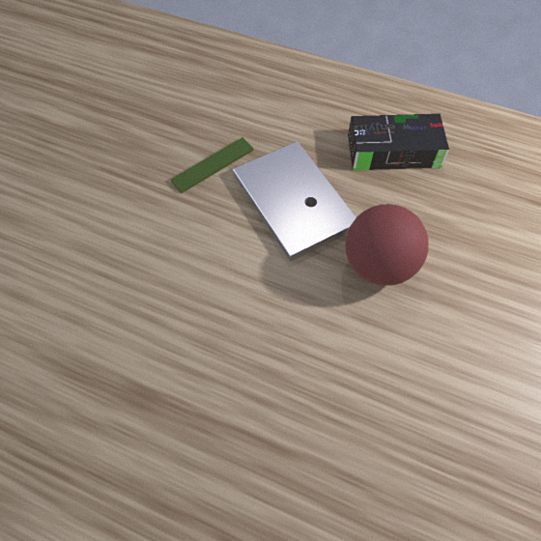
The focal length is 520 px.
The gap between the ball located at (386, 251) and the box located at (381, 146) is 6.2 centimeters.
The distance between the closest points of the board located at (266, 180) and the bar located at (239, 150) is 1.1 centimeters.
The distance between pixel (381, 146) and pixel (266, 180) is 9.5 centimeters.
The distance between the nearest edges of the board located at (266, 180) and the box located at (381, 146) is 2.7 centimeters.
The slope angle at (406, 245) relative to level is 36 deg.
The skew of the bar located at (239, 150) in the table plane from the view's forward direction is 52 deg.
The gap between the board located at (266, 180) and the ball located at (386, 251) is 1.2 centimeters.
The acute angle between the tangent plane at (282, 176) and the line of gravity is 90 deg.
